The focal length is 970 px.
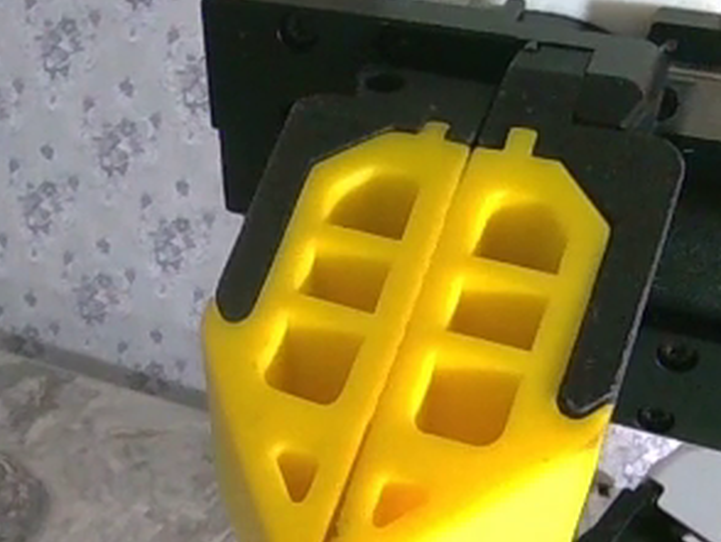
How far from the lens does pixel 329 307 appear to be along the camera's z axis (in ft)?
0.389

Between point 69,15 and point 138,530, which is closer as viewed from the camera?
point 138,530

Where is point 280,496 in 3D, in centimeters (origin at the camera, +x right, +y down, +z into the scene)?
(-0.9, 2.5, 10.7)

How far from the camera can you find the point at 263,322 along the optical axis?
0.118m

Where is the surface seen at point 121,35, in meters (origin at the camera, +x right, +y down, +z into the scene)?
(-0.182, -0.177, 0.738)

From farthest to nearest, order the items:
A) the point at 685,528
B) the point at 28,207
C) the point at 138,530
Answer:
the point at 28,207, the point at 138,530, the point at 685,528

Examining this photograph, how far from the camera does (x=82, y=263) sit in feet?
2.608

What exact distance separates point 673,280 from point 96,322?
0.705 m

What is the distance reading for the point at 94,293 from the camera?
0.801 m

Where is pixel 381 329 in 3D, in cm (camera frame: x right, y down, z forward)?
(0.2, 0.7, 11.6)

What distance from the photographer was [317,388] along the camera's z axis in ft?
0.392

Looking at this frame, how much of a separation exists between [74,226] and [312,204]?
700mm

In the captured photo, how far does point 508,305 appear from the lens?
0.119m

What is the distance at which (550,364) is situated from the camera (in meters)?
0.113

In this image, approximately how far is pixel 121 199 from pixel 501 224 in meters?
0.684

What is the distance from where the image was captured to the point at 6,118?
768mm

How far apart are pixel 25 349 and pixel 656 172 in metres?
0.779

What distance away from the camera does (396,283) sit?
11.9cm

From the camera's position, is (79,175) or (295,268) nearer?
(295,268)

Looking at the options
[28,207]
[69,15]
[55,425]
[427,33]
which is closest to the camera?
[427,33]

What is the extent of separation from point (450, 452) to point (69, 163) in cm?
71.6

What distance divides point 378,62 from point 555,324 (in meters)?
0.056

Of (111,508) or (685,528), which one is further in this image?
(111,508)
